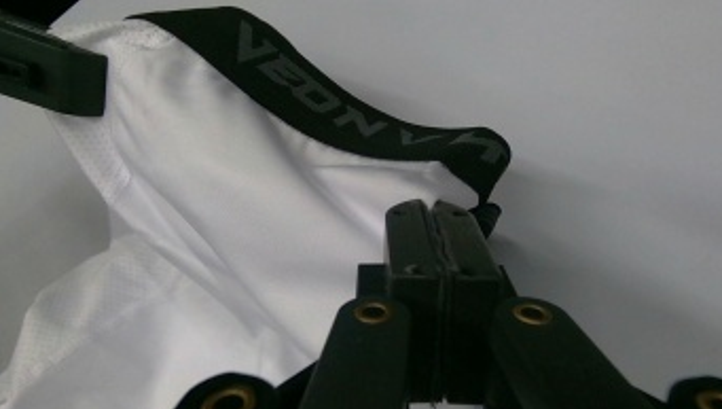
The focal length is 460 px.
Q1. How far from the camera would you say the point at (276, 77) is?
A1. The depth is 0.165 metres.

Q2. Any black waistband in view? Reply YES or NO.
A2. YES

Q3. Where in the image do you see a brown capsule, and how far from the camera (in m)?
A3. There isn't a brown capsule in this view.

